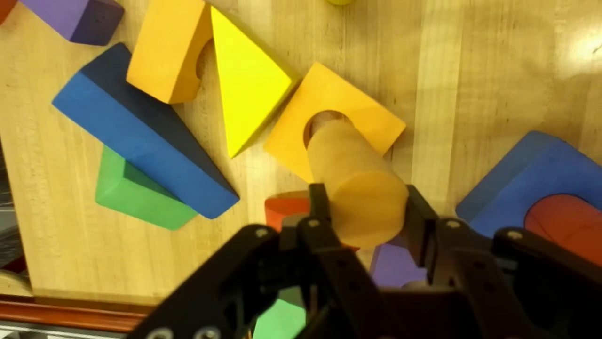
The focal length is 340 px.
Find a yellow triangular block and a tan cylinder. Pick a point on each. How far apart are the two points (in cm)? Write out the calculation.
Yellow triangular block: at (257, 81), depth ~ 23.0 cm
Tan cylinder: at (367, 191), depth ~ 14.8 cm
Gap across the image ~ 8.9 cm
Depth gap = 23.0 - 14.8 = 8.2 cm
Total distance = sqrt(gap across the image**2 + depth gap**2) = sqrt(8.9**2 + 8.2**2) = 12.1 cm
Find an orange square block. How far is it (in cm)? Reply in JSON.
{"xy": [325, 93], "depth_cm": 23.7}
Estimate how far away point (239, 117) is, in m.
0.240
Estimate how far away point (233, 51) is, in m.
0.229
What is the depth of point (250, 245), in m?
0.110
